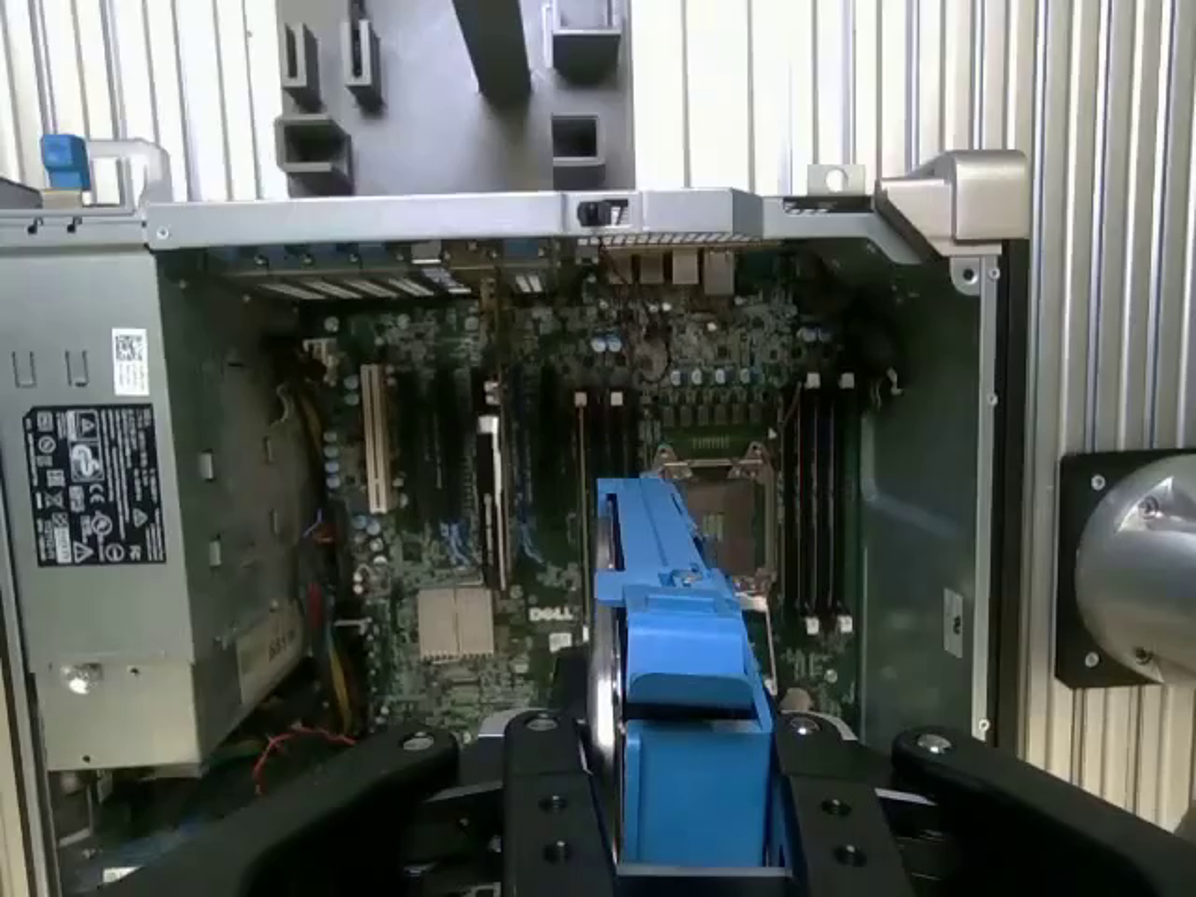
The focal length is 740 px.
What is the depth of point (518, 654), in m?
0.449
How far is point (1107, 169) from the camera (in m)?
0.456
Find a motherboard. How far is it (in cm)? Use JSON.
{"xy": [483, 518], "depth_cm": 37.1}
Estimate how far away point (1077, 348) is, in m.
0.468
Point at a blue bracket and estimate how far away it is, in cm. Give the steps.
Pixel: (64, 150)
Edges: (66, 135), (66, 189)
Span in the image = 189 - 135 = 54 px
Real span ~ 2.0 cm
Depth = focal length * real span / span in the image = 740 * 2.0 / 54 = 27.4 cm
